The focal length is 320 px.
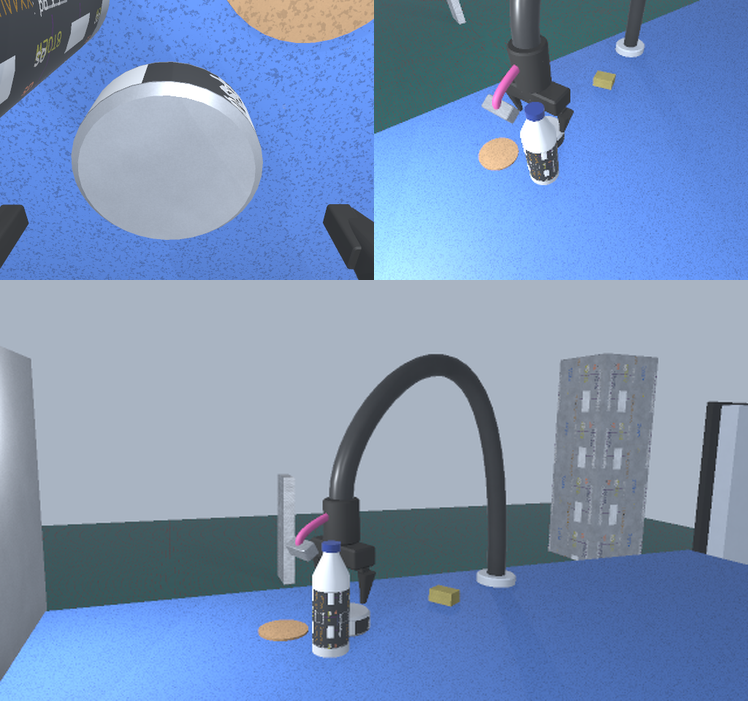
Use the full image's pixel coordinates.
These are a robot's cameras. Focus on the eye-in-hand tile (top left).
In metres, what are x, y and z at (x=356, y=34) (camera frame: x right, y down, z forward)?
(0.076, -0.047, 0.143)

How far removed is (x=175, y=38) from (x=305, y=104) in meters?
0.072

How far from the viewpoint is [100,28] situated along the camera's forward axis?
0.141m

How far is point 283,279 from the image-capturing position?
8.97 inches

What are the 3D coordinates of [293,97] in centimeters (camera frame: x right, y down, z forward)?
(5.3, -2.1, 15.8)

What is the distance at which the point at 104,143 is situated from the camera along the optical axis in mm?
130

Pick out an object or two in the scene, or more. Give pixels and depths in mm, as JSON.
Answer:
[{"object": "can", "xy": [167, 152], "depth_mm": 132}]

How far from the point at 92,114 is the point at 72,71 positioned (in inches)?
1.45

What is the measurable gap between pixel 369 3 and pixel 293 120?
61 millimetres

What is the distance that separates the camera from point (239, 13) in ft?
0.440

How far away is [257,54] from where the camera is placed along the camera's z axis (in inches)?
5.79

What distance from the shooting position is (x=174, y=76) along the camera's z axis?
127mm

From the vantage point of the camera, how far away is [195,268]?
0.222m

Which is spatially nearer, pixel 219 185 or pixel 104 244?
pixel 219 185

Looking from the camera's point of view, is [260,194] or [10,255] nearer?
[260,194]

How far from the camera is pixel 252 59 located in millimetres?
148

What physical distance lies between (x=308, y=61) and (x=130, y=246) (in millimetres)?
156
